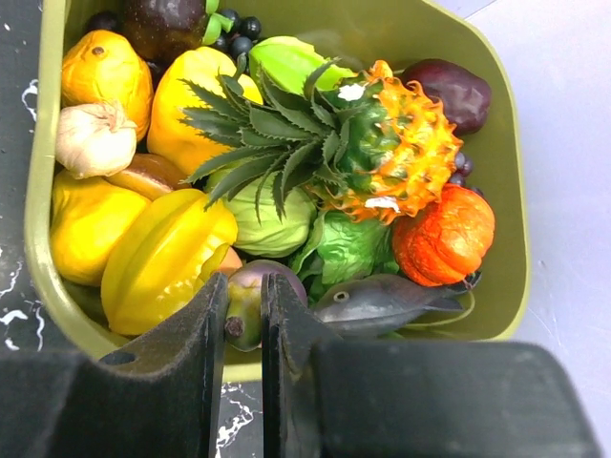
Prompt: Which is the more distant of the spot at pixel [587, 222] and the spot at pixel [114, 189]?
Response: the spot at pixel [587, 222]

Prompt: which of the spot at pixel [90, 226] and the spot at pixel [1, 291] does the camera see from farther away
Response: the spot at pixel [1, 291]

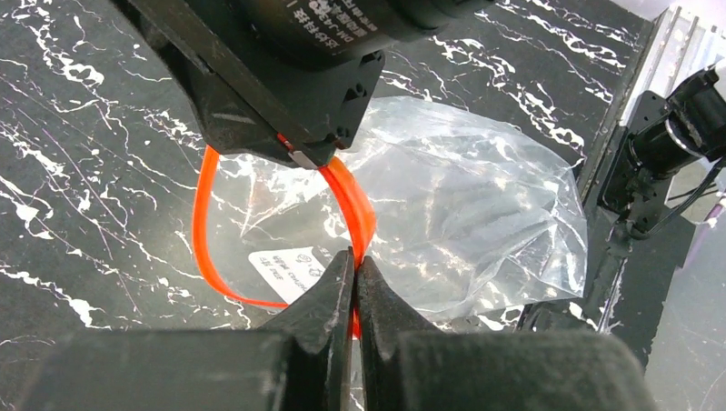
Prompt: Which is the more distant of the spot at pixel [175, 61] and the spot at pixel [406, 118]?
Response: the spot at pixel [406, 118]

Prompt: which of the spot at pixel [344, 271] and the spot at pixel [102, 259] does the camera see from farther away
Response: the spot at pixel [102, 259]

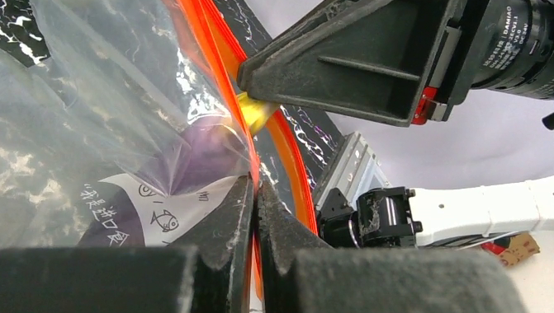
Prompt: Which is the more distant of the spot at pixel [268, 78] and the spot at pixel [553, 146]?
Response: the spot at pixel [553, 146]

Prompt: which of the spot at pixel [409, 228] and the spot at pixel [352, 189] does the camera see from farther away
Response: the spot at pixel [352, 189]

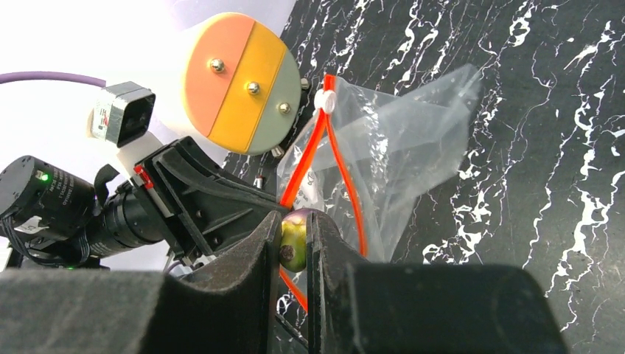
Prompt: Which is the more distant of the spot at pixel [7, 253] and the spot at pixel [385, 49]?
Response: the spot at pixel [385, 49]

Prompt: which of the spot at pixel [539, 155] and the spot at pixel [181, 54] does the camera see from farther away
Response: the spot at pixel [181, 54]

